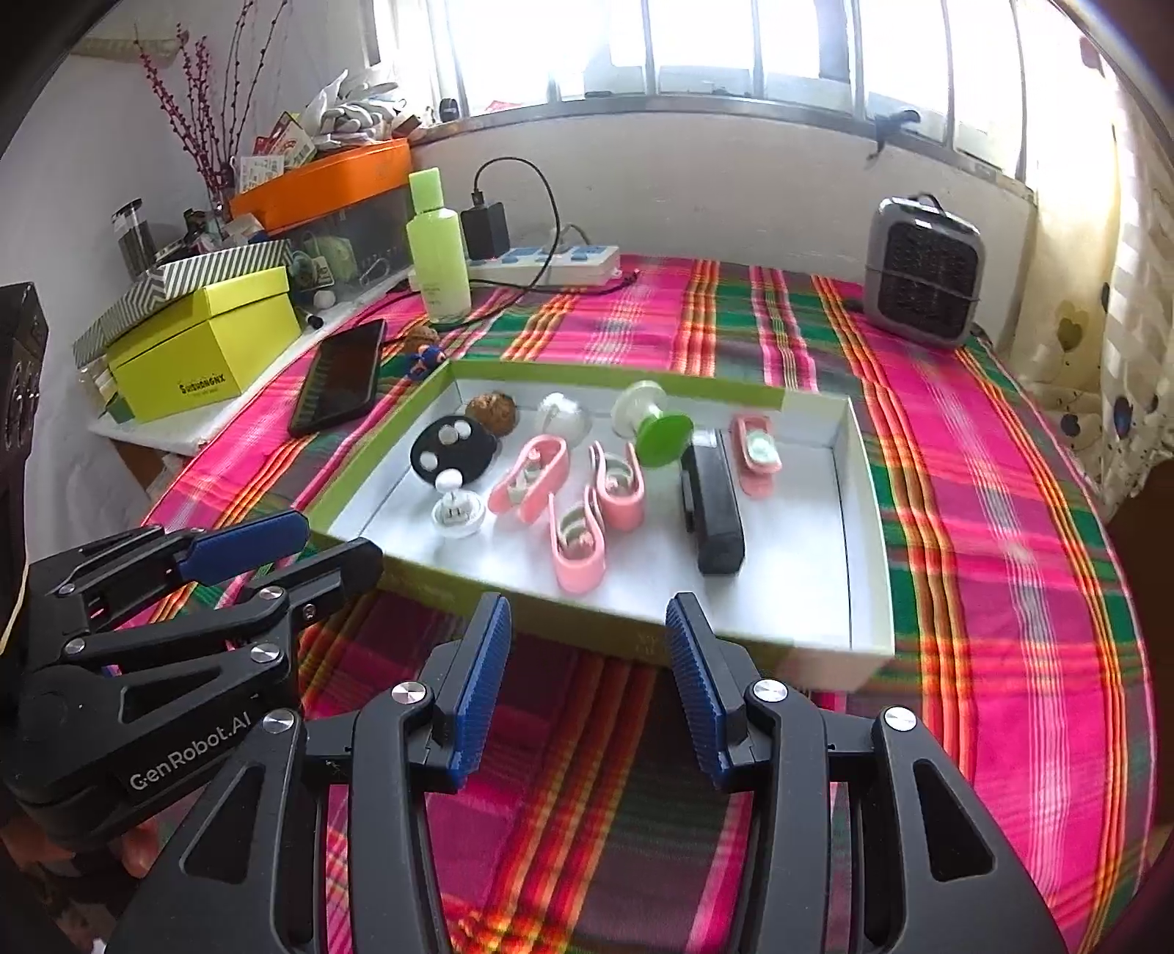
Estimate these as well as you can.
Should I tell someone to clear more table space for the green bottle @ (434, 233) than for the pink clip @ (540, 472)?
Yes
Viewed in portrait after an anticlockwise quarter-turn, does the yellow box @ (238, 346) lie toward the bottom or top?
Bottom
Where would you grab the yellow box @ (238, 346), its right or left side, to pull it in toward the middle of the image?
Right
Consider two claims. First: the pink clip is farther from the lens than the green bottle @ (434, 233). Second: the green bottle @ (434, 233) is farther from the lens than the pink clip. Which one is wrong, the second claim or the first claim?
The first claim
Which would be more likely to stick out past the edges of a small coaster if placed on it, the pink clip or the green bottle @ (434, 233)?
The green bottle
